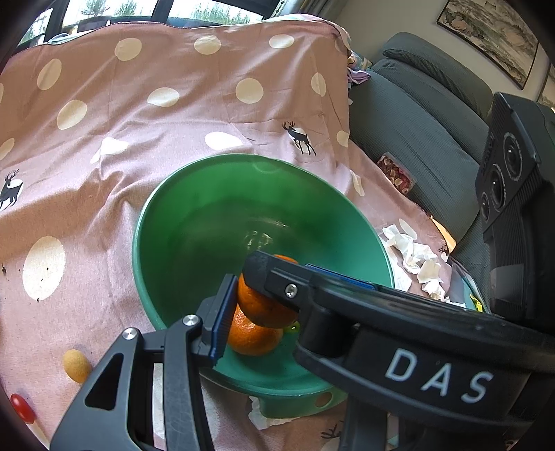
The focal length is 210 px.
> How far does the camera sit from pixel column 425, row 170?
That's 51.6 cm.
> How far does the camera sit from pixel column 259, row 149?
That's 37.7 cm.
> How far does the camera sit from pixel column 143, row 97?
That's 30.2 cm.
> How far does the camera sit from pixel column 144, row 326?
That's 11.5 cm.
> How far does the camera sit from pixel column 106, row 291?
That's 12.7 cm.
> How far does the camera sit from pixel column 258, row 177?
That's 22.0 cm.
